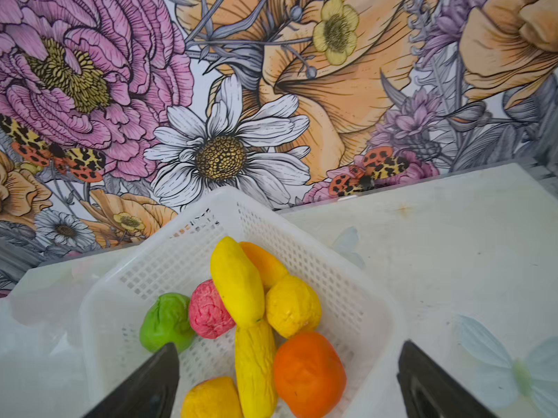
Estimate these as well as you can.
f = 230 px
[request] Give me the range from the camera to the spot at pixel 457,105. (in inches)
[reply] 14.3 inches
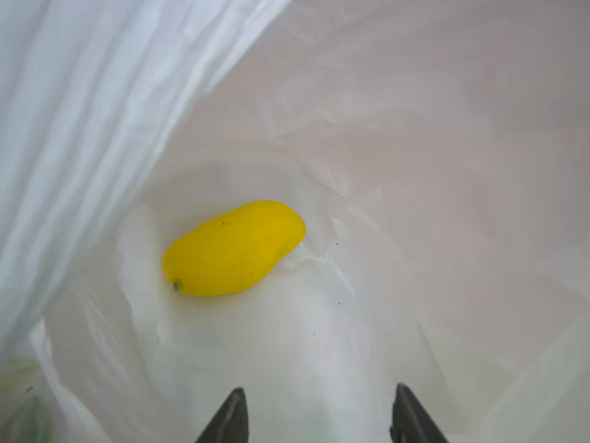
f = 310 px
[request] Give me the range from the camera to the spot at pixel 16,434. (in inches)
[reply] 5.8 inches
